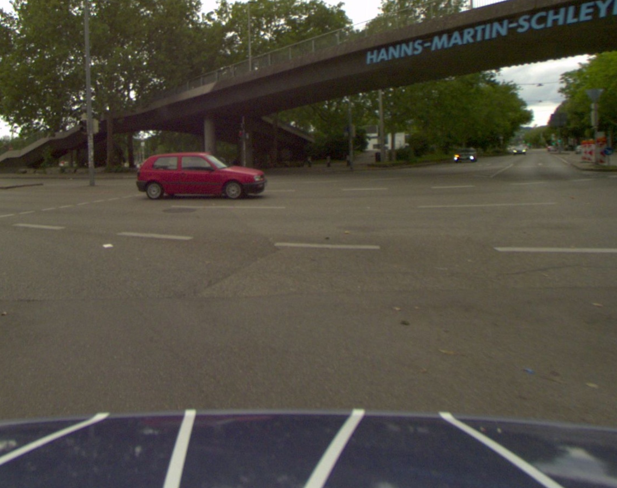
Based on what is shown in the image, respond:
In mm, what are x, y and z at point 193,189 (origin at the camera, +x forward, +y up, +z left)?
(14299, 1567, 3449)

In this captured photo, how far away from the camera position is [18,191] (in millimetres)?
19046

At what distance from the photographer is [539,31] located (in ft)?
65.0

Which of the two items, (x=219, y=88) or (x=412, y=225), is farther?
(x=219, y=88)

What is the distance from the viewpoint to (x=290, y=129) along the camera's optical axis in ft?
184

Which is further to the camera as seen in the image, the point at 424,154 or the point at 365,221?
the point at 424,154

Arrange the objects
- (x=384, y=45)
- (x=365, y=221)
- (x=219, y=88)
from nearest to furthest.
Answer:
(x=365, y=221) → (x=384, y=45) → (x=219, y=88)

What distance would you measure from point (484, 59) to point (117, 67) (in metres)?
20.8

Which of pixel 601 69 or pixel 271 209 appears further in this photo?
pixel 601 69

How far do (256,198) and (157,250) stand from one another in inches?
243

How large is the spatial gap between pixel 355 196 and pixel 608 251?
23.9ft

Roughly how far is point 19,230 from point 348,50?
18477 millimetres

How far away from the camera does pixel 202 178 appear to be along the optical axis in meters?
14.3

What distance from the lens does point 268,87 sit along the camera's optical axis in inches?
1124

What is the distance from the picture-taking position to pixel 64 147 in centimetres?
3859

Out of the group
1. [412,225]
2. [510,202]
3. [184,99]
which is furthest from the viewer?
[184,99]

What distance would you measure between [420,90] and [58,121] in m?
32.3

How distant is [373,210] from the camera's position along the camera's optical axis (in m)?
11.7

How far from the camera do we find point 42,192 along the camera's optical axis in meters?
18.7

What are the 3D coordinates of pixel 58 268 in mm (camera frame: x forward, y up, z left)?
(6728, -399, 3619)

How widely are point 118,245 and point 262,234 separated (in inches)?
99.7

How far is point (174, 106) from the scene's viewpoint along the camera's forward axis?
112 ft

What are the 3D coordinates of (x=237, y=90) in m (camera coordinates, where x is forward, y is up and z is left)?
(29.89, 9.50, 4.50)
